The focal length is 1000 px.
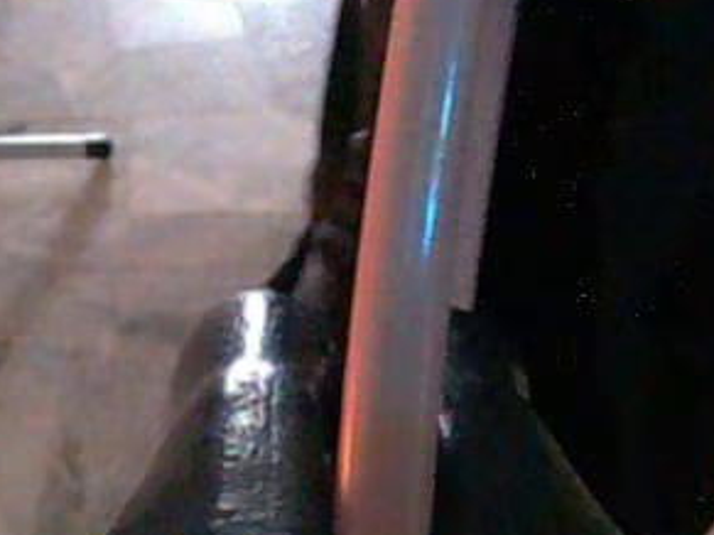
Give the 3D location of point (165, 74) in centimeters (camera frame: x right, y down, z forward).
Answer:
(-22.5, -22.5, 115.5)

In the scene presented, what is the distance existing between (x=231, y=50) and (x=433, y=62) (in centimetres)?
113.9

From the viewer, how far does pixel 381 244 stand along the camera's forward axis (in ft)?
0.21

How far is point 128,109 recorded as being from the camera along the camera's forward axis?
3.685 ft

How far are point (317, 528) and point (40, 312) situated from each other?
949mm

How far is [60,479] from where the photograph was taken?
844 mm

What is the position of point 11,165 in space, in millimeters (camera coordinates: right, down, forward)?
(-388, -114, 1088)

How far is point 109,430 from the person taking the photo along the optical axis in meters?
0.87

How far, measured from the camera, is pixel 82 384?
0.90 m

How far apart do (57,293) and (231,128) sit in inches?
10.44

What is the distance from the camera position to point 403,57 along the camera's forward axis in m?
0.06

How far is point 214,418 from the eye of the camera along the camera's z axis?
0.216ft

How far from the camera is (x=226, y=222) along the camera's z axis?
100.1 cm

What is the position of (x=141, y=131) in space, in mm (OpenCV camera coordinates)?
(-242, -152, 1101)

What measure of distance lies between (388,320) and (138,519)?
0.066 ft

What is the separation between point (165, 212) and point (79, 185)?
11.2cm

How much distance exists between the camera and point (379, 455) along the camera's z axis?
6.0cm

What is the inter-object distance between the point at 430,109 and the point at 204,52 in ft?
3.76
